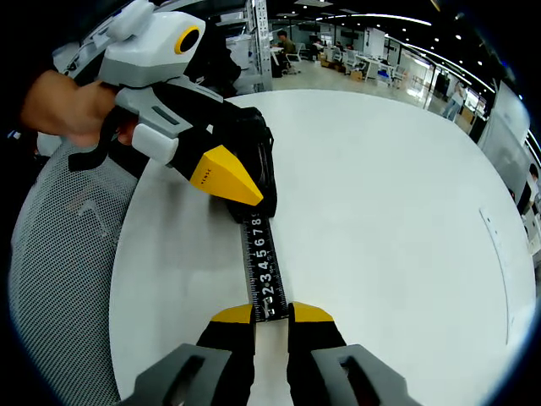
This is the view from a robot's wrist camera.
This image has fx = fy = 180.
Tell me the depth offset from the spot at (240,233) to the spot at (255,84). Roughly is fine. 88 centimetres
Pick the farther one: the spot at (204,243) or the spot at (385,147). the spot at (385,147)
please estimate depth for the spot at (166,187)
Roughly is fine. 22 centimetres
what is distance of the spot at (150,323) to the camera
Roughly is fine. 12 centimetres
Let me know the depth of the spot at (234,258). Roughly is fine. 15 centimetres
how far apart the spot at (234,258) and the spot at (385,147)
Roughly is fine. 28 centimetres
